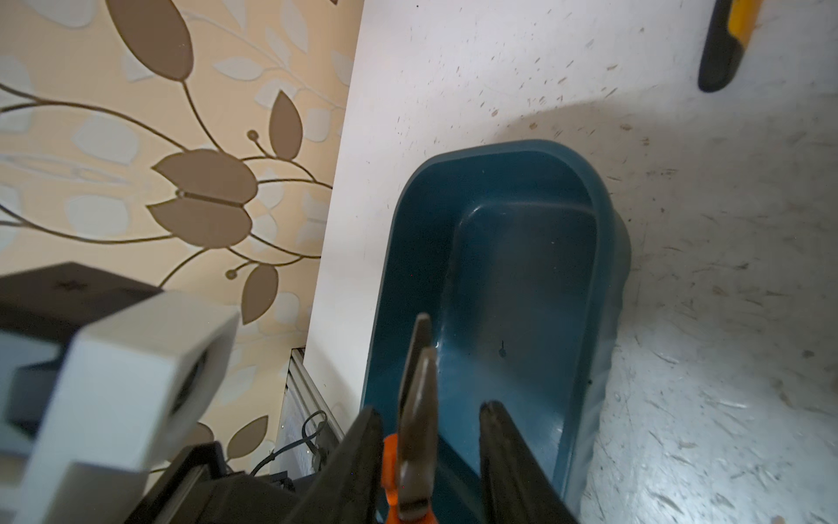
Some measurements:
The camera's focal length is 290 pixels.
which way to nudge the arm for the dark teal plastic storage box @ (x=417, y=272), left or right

Left

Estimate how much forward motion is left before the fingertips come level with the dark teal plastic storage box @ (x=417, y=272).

0.170 metres

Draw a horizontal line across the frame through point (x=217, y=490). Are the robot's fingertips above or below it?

Above

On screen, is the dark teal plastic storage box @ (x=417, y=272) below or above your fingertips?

Above

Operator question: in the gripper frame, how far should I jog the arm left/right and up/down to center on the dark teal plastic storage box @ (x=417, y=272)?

0.013 metres left; 0.043 metres down

